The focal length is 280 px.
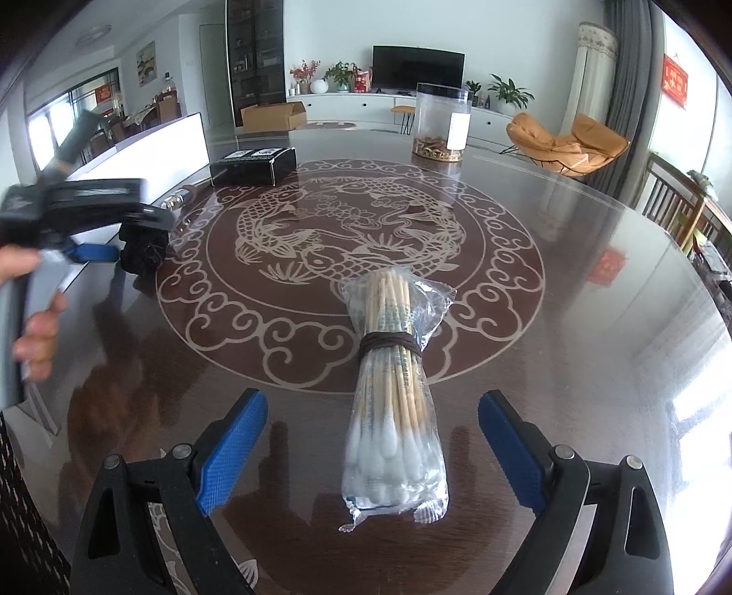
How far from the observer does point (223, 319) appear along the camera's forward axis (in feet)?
0.53

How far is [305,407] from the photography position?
0.13m

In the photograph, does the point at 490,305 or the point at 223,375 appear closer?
the point at 223,375

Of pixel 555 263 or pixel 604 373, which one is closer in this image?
pixel 604 373

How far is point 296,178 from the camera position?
0.30 m

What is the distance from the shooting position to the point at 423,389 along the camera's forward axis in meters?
0.10

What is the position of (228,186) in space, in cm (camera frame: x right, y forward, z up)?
(-18.0, 29.9, 16.3)

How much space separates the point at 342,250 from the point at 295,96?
3148 mm

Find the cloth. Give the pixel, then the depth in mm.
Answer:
(142,250), 172 mm

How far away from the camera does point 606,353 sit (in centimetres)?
14.9

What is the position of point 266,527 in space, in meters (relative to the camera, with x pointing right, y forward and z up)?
(-0.044, 0.089, -0.090)

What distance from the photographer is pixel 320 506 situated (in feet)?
0.32

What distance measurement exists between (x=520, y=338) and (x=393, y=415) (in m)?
0.11

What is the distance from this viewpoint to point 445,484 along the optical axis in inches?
3.20

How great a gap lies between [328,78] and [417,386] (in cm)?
324.2

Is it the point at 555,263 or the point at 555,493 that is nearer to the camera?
the point at 555,493

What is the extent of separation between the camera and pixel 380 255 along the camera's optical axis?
0.20 meters

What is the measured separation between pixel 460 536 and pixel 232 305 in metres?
0.18
